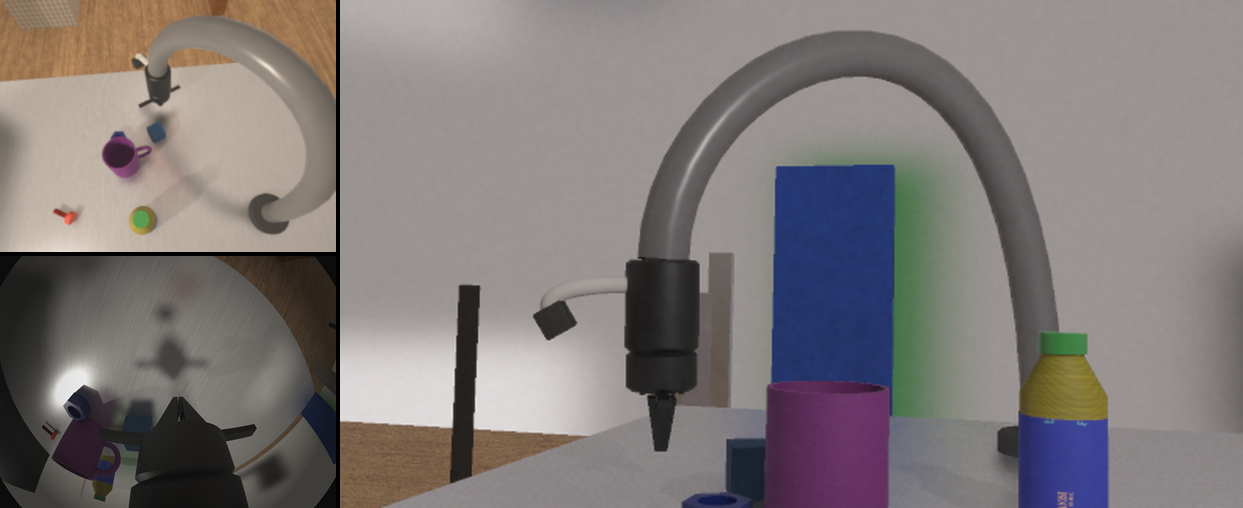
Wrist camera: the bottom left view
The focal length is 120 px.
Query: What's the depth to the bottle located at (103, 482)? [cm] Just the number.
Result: 18.5
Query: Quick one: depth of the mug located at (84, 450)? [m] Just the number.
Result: 0.123
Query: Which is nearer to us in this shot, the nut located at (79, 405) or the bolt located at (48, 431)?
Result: nut
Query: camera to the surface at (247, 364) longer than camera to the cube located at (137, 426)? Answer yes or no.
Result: no
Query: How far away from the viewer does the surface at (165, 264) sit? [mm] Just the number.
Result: 71
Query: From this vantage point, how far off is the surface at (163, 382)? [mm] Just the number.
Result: 134
